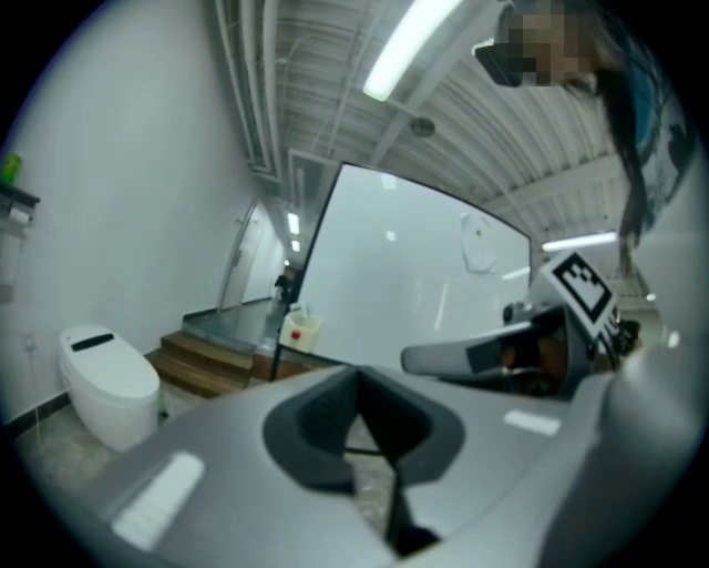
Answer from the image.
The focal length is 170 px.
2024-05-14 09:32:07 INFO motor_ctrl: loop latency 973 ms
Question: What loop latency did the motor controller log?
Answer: The logged loop latency was 973 ms.

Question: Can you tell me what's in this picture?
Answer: A fisheye view past a dark-tipped gripper shows a room with a large whiteboard, a white toilet, a few wooden steps, and part of a person at the upper right.

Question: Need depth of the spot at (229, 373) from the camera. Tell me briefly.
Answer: Approximately 125.9 cm.

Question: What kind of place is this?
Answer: It looks like an indoor workspace with white walls and exposed pipes along a white ceiling.

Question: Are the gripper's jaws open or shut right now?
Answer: The gripper is open, with a gap between its dark fingers.

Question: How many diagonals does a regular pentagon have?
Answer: A regular pentagon has five diagonals.

